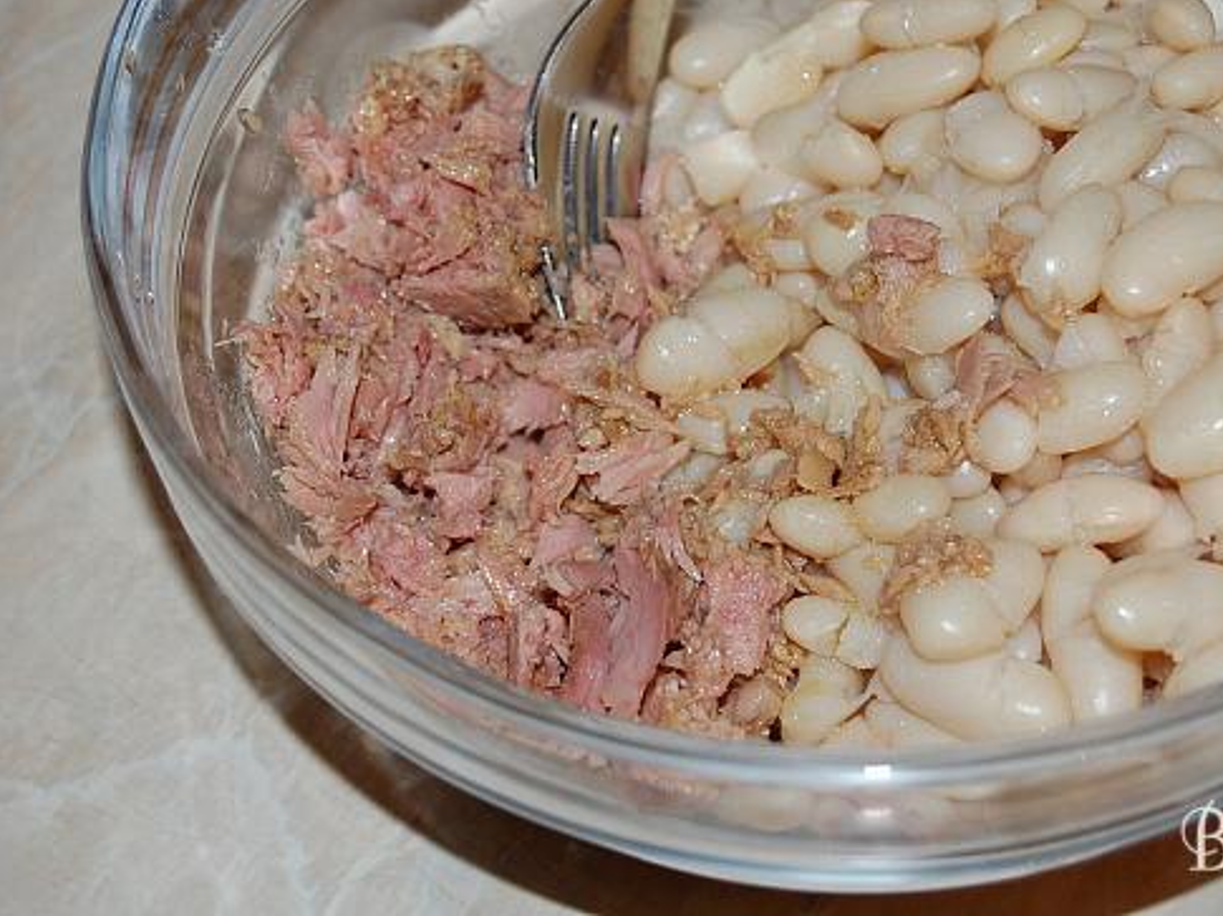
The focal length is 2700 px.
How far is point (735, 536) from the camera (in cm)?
30.4
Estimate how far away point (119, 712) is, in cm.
31.7
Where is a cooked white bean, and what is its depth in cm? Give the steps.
Pixel: (977, 692)
Opposite edges: (878, 675), (1067, 712)
Size in the image = √((1067 − 878)² + (712 − 675)²) = 193 px
Physical size ≈ 2.0 cm
Distance = focal length × physical size ÷ size in the image = 2700 × 2.0 ÷ 193 = 28.0 cm
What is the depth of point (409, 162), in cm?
33.2
